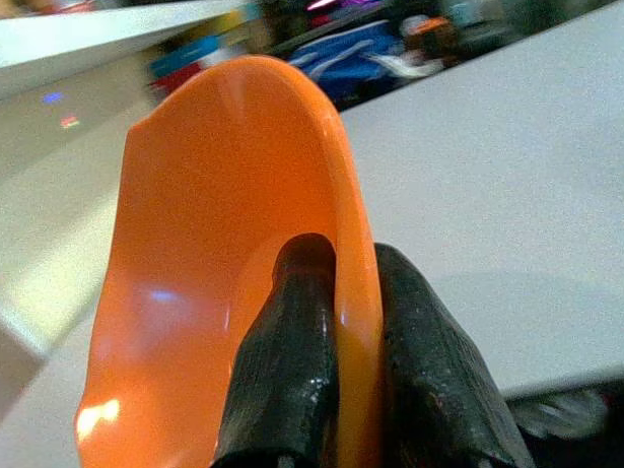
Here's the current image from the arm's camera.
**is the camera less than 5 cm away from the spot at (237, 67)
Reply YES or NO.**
NO

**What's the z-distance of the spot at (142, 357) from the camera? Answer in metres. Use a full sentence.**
From the viewpoint of this photo, the spot at (142, 357) is 0.197 m away.

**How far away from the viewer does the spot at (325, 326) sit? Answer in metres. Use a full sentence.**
The spot at (325, 326) sits 0.062 m from the camera.

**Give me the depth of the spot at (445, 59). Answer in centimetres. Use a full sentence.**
The depth of the spot at (445, 59) is 84.9 cm.

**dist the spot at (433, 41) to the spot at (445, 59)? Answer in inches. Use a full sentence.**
Going straight from the spot at (433, 41) to the spot at (445, 59) covers 2.0 in.

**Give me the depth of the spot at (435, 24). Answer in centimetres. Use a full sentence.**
The distance between the lens and the spot at (435, 24) is 86.3 cm.

